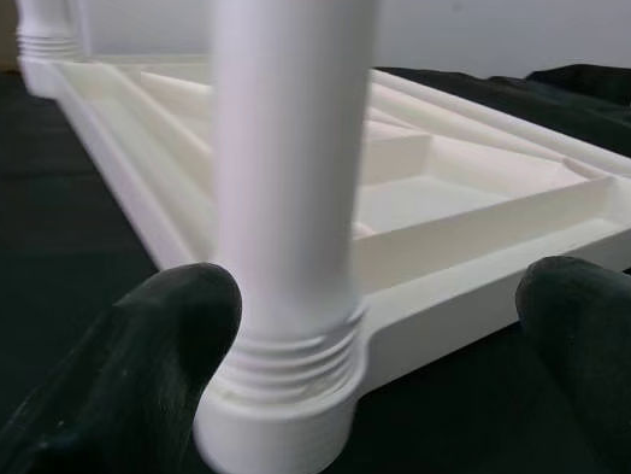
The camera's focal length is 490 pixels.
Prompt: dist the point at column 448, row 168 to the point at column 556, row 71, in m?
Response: 0.583 m

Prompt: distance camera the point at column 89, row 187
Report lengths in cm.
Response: 32.3 cm

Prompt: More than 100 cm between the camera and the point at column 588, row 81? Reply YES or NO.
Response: NO

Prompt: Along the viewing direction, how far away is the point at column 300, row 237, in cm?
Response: 12.5 cm

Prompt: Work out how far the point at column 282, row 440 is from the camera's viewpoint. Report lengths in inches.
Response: 5.5 in

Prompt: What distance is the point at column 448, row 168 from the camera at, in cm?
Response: 36.9 cm

